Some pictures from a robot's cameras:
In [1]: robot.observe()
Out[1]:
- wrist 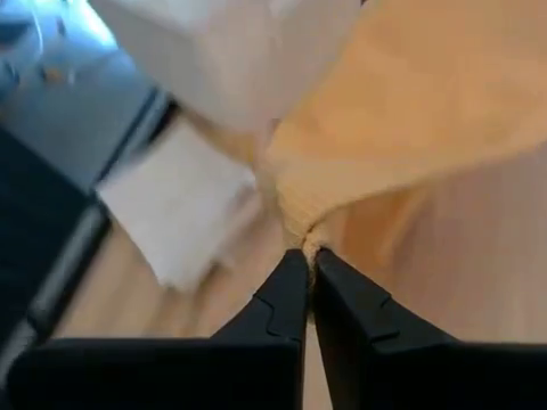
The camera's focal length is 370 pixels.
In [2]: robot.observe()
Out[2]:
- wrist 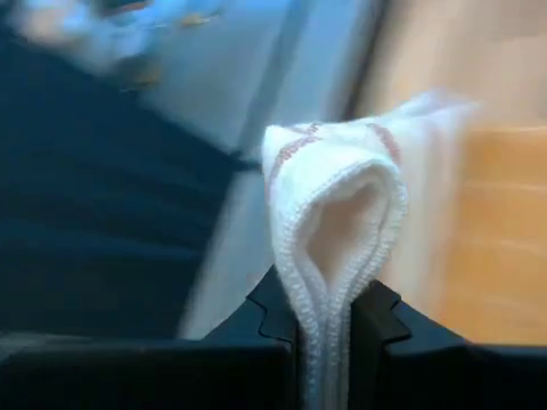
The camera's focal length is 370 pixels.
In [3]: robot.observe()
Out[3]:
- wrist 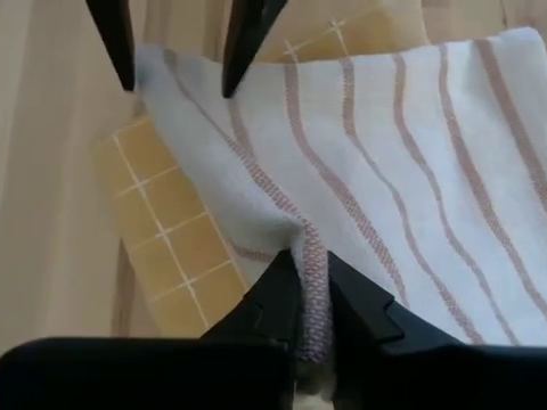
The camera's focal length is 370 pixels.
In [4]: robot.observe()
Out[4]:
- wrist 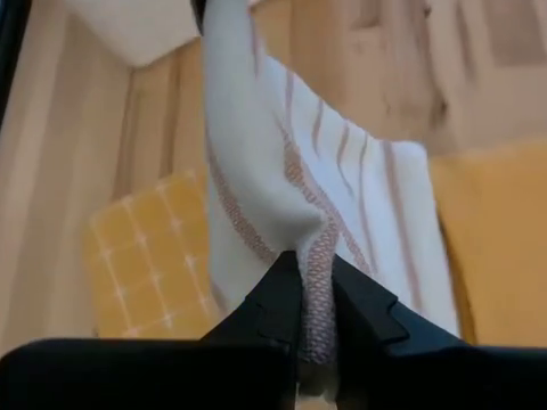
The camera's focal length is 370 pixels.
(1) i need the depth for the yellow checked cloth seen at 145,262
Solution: Looks like 0.29 metres.
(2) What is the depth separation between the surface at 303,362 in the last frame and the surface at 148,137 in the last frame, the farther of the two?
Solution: 0.27 metres.
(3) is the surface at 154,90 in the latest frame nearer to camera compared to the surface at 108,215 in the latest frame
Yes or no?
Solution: No
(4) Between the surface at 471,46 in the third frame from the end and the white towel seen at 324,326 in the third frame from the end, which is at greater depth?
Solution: the surface at 471,46 in the third frame from the end
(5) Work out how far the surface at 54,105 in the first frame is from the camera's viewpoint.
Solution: I'd say 2.43 metres.
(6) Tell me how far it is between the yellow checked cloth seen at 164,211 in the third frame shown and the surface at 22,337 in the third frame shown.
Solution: Close to 0.13 metres.
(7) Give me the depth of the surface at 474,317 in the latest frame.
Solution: Roughly 0.26 metres from the viewpoint.
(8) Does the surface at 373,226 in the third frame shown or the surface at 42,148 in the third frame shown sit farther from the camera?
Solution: The surface at 42,148 in the third frame shown is deeper.
